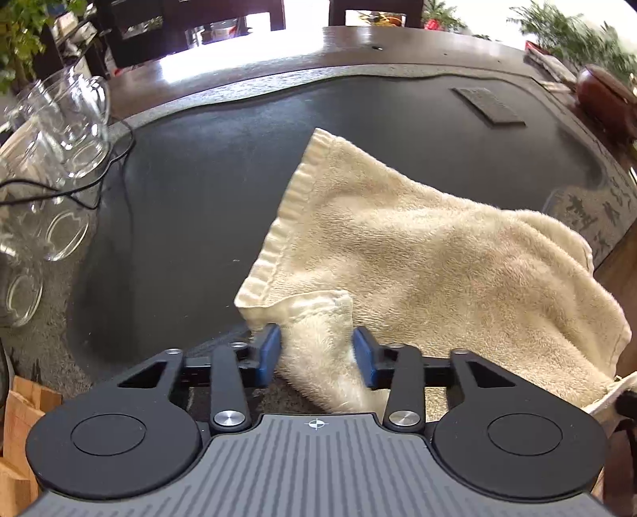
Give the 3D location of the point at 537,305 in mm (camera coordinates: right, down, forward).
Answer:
(159, 31, 171)

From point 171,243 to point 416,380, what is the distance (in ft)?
0.659

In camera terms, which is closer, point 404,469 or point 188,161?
point 404,469

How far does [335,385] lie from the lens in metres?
0.145

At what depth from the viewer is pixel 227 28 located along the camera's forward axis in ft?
5.794

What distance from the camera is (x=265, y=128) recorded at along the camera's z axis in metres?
0.285

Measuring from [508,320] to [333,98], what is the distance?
30.1 cm

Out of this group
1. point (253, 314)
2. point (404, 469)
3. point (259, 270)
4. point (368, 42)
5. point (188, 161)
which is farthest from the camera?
point (368, 42)

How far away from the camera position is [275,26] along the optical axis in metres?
0.803

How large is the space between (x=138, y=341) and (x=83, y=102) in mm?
267

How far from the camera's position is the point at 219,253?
0.688ft

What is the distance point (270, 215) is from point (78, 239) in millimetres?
178

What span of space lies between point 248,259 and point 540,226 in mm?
236

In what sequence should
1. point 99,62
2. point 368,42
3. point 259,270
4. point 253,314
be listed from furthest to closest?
point 99,62, point 368,42, point 259,270, point 253,314

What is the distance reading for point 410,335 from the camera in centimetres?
17.0

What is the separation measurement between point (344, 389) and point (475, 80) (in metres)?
0.532

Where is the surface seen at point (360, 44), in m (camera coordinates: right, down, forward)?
(0.079, -0.392, 0.429)

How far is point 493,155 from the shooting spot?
28.9 centimetres

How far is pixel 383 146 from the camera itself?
0.913ft

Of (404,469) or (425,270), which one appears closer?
(404,469)

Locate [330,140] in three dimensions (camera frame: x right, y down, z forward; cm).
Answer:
(1.1, -9.8, 22.8)

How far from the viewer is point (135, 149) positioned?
0.269m

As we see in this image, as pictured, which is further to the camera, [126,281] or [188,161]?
[188,161]
